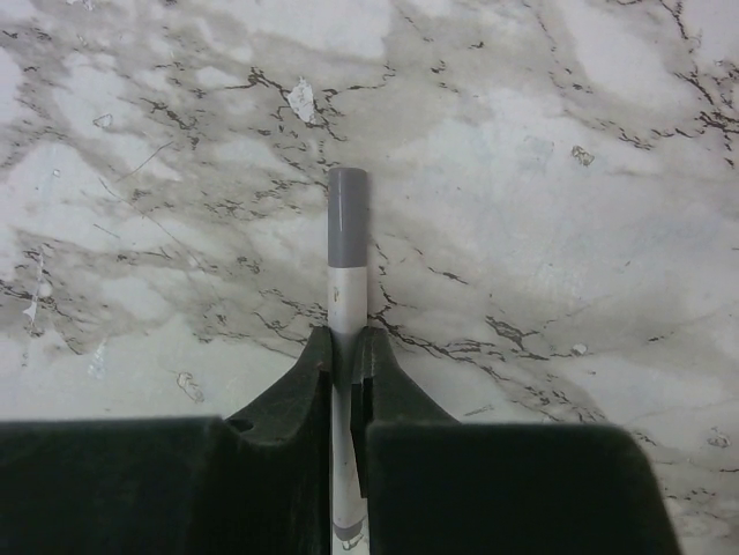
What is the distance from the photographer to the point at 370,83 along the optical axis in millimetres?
143

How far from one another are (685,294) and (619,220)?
0.03 m

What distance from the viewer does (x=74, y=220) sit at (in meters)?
0.15

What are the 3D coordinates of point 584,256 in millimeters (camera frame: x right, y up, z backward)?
(69, 8, -147)

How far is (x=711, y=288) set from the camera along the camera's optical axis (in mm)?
146

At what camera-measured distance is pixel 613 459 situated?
0.03m

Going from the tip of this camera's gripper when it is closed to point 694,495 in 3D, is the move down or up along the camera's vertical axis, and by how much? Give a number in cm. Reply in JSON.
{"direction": "down", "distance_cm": 5.6}

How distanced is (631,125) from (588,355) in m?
0.07

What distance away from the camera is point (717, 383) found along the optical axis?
150 millimetres

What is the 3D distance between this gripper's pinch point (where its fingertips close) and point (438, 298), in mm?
31

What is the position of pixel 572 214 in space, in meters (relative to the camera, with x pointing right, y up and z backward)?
(0.064, 0.021, -0.146)

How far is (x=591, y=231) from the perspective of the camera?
0.15 metres

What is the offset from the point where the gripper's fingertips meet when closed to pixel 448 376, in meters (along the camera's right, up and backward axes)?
(0.033, -0.014, -0.005)

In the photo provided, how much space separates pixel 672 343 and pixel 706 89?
0.08m

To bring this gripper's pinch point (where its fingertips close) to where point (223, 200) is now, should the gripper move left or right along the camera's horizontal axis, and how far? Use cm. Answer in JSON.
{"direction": "left", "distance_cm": 4.2}

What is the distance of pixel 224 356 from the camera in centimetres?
15.6

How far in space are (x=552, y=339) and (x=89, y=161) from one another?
6.51 inches

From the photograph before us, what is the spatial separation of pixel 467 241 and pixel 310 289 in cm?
5.4

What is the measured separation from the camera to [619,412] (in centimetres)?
15.3

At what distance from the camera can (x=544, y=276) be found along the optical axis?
14.8 centimetres

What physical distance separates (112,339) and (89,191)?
5.1cm

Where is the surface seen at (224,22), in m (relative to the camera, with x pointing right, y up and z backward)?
(-0.047, 0.082, -0.143)
